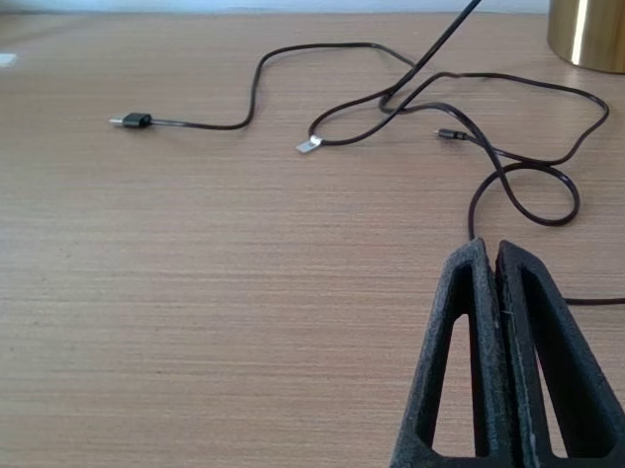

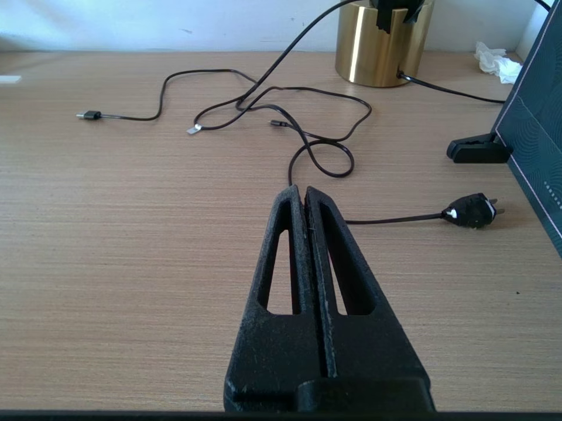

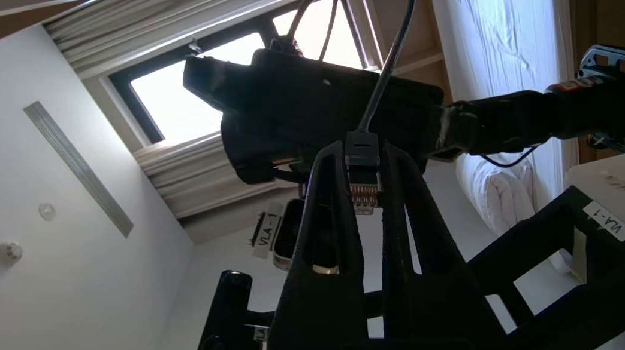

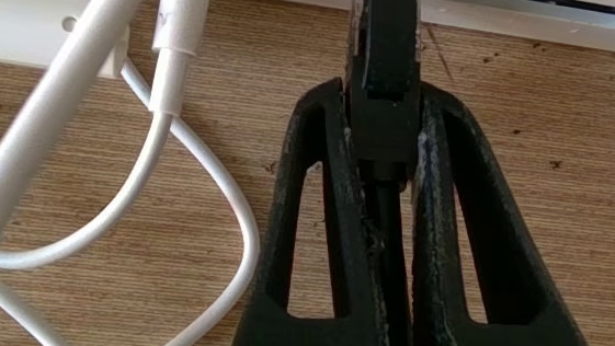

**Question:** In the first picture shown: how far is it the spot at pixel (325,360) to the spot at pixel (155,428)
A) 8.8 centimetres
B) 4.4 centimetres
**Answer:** A)

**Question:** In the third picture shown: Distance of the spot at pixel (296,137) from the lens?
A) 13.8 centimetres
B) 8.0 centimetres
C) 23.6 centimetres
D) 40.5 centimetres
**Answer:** C)

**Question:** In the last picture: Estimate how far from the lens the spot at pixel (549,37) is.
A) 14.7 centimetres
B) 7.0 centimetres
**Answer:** A)

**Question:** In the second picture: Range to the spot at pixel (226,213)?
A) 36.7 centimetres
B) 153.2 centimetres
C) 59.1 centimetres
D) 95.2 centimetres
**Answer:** A)

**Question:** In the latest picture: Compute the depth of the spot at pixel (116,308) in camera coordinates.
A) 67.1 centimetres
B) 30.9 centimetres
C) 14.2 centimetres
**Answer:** C)

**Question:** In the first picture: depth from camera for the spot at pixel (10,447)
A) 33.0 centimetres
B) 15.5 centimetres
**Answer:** A)

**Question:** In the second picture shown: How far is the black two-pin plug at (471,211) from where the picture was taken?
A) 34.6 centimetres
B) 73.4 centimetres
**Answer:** A)

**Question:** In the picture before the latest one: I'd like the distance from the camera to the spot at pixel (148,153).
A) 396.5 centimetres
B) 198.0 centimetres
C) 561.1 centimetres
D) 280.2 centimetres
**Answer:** D)

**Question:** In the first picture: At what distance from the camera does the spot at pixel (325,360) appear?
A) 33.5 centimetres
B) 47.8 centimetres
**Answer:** A)

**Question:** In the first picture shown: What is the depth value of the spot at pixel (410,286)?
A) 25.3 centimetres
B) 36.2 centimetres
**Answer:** B)

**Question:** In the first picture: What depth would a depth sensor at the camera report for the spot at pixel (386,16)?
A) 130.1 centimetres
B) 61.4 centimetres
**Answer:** B)

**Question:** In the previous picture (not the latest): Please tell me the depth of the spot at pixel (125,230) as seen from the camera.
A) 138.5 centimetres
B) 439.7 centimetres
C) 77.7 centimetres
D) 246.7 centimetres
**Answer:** D)

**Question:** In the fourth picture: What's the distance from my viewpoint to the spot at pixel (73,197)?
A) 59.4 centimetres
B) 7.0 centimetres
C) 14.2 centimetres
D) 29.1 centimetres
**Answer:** C)

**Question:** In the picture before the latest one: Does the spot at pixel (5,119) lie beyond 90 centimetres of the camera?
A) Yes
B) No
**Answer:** A)

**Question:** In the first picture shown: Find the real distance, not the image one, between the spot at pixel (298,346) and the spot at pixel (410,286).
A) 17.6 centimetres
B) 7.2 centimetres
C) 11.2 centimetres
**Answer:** B)

